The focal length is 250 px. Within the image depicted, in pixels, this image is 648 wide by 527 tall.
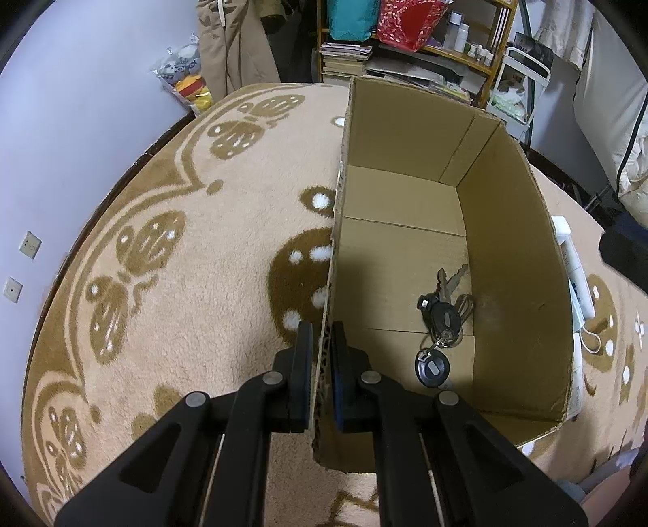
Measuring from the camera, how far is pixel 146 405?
6.24 inches

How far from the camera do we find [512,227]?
0.152 meters

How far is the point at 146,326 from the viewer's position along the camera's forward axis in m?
0.191

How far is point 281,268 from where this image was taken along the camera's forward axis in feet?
0.701

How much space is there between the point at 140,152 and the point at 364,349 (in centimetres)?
117.0

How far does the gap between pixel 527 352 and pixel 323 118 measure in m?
0.363

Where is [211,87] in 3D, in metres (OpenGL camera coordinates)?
(-0.437, 0.710, -0.745)

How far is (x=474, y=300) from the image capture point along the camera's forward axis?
0.195 metres

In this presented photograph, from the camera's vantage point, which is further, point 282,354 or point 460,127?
point 460,127

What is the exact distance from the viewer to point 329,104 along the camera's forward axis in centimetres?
33.7

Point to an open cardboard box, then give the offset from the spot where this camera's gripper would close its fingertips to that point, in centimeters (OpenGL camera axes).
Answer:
(506,251), offset (14.7, 4.5, -2.7)

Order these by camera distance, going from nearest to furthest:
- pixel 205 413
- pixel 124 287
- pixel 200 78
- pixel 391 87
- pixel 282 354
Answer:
pixel 205 413 → pixel 282 354 → pixel 391 87 → pixel 124 287 → pixel 200 78

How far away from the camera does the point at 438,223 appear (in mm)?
227

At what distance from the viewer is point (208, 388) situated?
0.170 metres

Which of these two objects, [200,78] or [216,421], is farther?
[200,78]

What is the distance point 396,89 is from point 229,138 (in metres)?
0.247

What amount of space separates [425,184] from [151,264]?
30.6cm

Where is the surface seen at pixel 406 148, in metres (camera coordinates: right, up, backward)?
(0.083, 0.113, -0.214)
